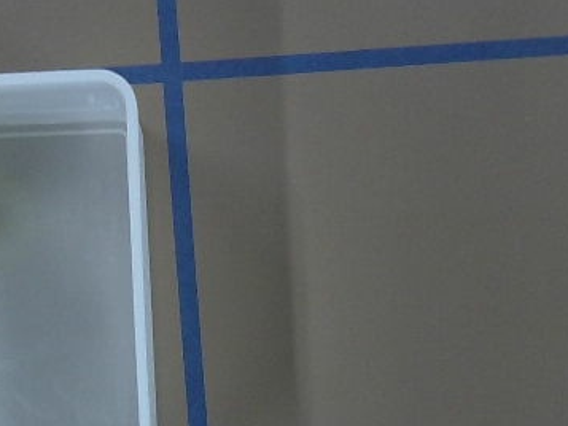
Given 30 centimetres, is point [513, 229] nearer the camera than that?

No.

Estimate depth: point [513, 97]. Report lengths in cm. Roughly is fine. Write numbers in words.

Forty centimetres.

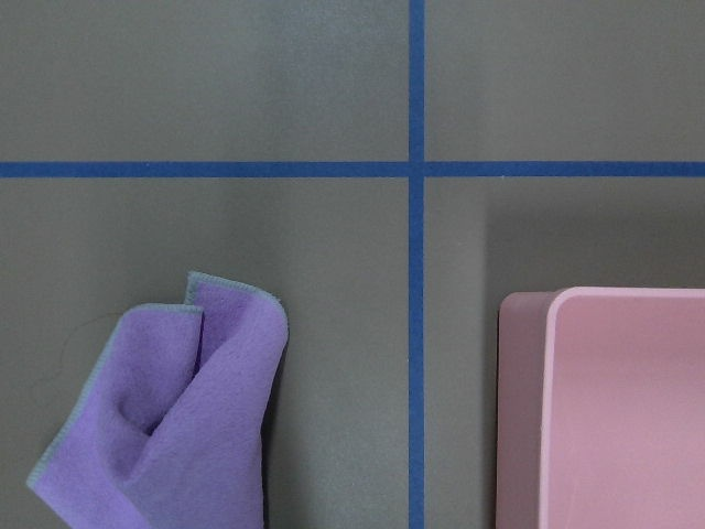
Given 60 centimetres, is point [422, 420] nearer the camera than that?

Yes.

Estimate depth: point [648, 344]. Report lengths in cm. Roughly is fine. Write numbers in words.

Thirty-three centimetres.

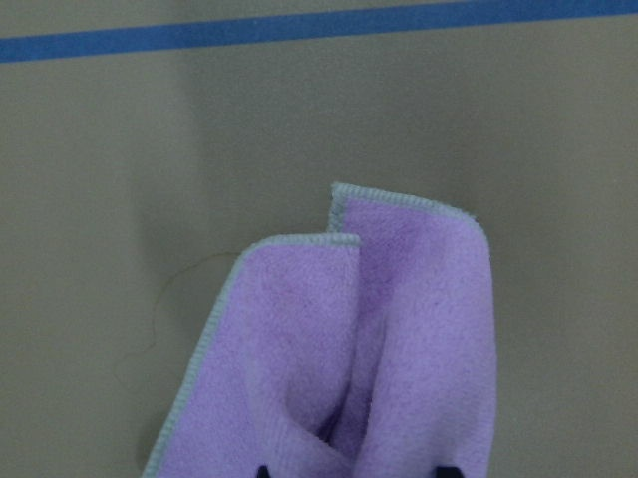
Given 31 centimetres, is point [316, 309] nearer the camera than that?

Yes.

Estimate depth: point [201, 330]. Report lengths in cm. Roughly is fine. Write numbers in words.

Twenty centimetres.

